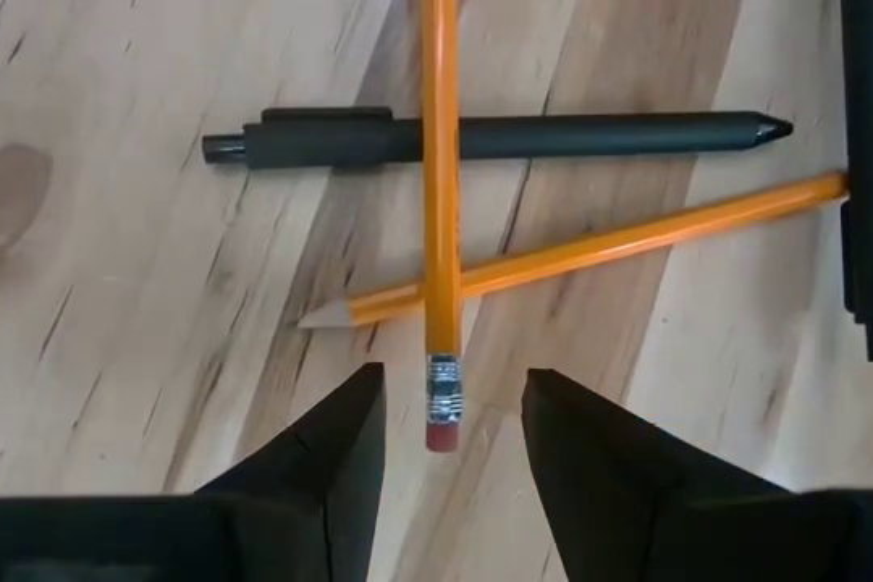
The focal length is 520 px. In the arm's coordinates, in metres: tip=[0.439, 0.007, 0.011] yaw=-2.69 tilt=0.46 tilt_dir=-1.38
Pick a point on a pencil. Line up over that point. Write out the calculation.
Pencil: at (797, 196)
Spot straight below the gripper: (462, 377)
Error right in the image ≈ 0.091 m
Error up in the image ≈ 0.045 m
Image right, in the arm's axes = (cos(yaw), sin(yaw)) = (cos(-2.69), sin(-2.69)) = (-0.900, -0.436)
Image up, in the arm's axes = (-sin(yaw), cos(yaw)) = (0.436, -0.900)
Move = error right × image right + error up × image up = 0.091 × (-0.900, -0.436) + 0.045 × (0.436, -0.900) = (-0.062, -0.080) m
Goal = tip + move = (0.439, 0.007) + (-0.062, -0.080) = (0.377, -0.073) m
Length of the move = √((-0.062)² + (-0.080)²) = 0.101 m
Lined up before moving (within 0.02 m)? 0.101 ≥ 0.02, so no
